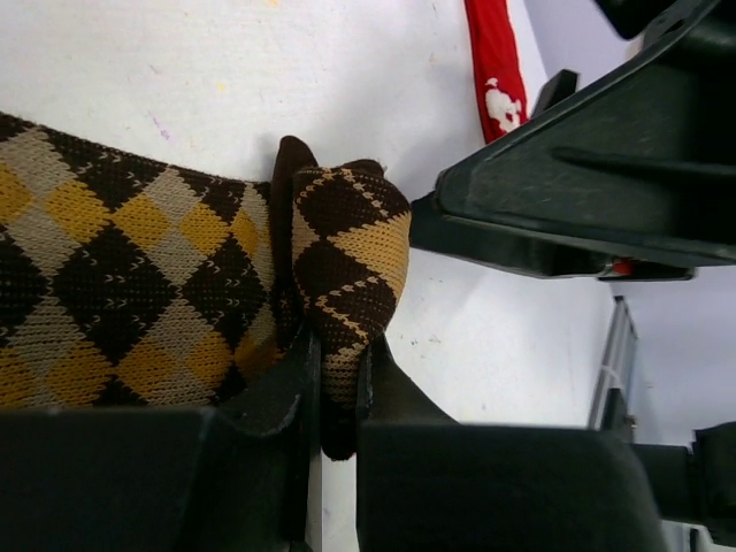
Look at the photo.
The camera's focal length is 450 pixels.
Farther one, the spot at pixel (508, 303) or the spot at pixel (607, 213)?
The spot at pixel (508, 303)
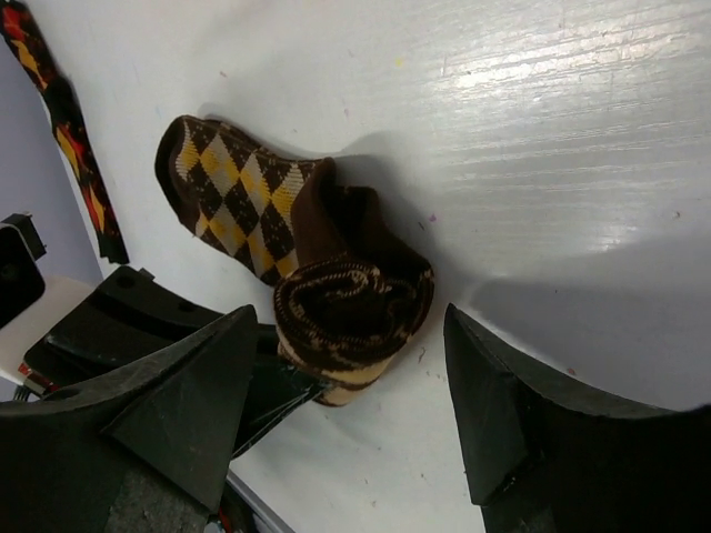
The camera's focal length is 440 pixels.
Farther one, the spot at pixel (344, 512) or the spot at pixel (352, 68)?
The spot at pixel (344, 512)
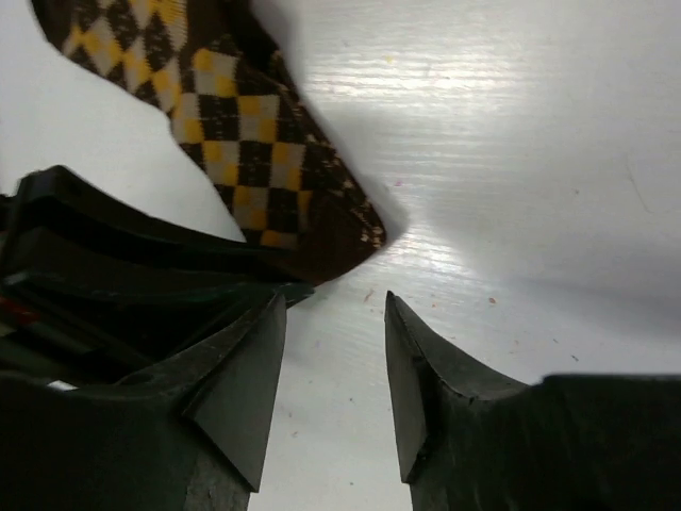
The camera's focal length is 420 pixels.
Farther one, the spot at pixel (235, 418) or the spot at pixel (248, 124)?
The spot at pixel (248, 124)
